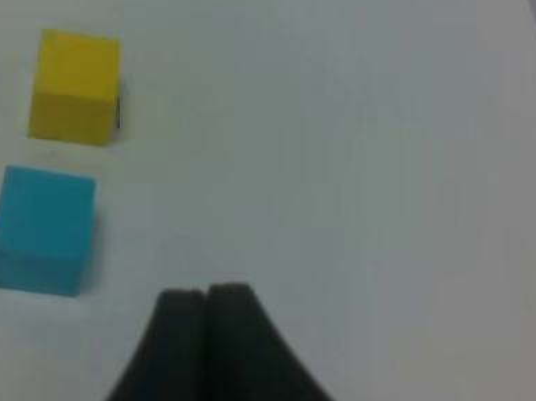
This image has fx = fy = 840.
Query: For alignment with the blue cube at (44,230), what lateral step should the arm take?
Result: 1.9 in left.
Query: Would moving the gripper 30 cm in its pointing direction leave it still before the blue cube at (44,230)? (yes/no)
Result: No.
